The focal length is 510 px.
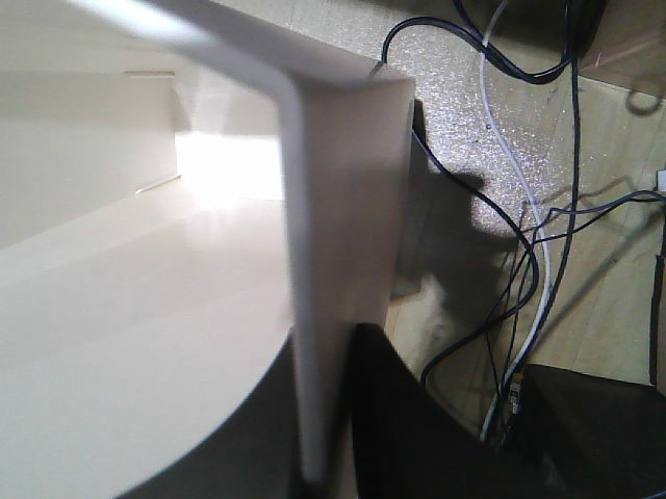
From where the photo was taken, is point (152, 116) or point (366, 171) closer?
point (366, 171)

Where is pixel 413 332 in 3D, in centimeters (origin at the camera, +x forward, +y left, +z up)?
(75.6, -11.7, -14.5)

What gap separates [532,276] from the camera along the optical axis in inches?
29.09

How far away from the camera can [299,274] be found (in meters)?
0.102

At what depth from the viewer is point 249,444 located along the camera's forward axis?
7.1 centimetres

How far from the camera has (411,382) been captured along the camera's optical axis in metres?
0.090

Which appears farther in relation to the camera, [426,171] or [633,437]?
[426,171]

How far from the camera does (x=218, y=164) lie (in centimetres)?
69.6

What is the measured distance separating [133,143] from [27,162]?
0.525ft

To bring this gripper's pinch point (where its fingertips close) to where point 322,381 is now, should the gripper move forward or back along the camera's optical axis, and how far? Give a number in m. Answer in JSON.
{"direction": "back", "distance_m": 0.025}

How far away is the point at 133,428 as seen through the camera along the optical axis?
0.263m

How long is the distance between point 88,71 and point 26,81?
8.6 cm

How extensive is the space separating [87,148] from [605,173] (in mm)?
651

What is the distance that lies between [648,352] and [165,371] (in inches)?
27.93

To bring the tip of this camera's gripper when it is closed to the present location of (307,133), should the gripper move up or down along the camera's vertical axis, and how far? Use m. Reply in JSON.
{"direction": "up", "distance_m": 0.045}

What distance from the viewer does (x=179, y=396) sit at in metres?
0.285

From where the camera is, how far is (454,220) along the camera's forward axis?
73.8 centimetres

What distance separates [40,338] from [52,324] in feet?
0.055

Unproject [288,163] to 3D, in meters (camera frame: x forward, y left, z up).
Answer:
(0.076, 0.007, 0.010)

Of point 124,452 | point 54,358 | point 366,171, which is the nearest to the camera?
point 366,171

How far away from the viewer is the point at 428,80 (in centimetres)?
71.8

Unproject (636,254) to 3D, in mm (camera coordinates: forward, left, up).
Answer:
(739, -429, -29)

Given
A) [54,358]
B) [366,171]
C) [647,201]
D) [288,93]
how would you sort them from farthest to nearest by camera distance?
[647,201], [54,358], [366,171], [288,93]

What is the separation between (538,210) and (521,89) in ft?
0.557

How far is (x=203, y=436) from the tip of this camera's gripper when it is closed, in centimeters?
17.7

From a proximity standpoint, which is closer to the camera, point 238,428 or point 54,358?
point 238,428

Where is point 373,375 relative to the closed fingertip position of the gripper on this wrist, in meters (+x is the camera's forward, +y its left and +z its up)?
(-0.023, -0.007, 0.003)
